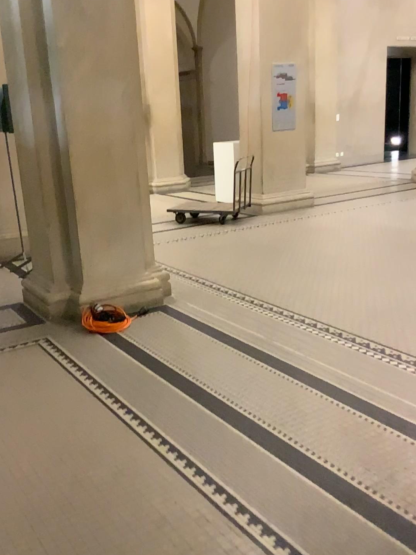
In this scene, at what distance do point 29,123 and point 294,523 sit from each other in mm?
3494

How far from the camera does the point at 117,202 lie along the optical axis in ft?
16.0

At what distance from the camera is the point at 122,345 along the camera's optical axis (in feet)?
14.1

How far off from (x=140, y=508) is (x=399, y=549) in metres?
0.99

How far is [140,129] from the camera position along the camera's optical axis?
4862 mm

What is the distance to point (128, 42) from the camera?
4.66 metres

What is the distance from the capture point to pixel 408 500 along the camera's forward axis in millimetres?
2428

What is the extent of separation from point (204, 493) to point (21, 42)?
3445 mm

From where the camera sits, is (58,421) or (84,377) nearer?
(58,421)

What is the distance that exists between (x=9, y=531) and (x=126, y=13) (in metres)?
3.67

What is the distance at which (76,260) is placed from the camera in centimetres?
474

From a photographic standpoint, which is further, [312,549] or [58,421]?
[58,421]

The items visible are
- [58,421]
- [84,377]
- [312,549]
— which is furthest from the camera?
[84,377]

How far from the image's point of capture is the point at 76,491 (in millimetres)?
2611

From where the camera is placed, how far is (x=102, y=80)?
15.1ft

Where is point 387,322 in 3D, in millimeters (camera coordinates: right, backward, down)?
(1276, -4407, 315)

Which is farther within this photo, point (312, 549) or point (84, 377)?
point (84, 377)

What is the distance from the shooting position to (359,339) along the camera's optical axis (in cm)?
415

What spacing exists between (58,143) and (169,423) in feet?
7.97

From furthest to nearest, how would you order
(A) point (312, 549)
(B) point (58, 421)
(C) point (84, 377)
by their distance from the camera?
1. (C) point (84, 377)
2. (B) point (58, 421)
3. (A) point (312, 549)

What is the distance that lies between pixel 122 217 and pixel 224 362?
1637mm

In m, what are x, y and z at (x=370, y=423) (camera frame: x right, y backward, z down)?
(0.79, -3.04, 0.72)

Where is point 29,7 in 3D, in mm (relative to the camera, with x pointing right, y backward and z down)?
(-1265, -4396, -1917)
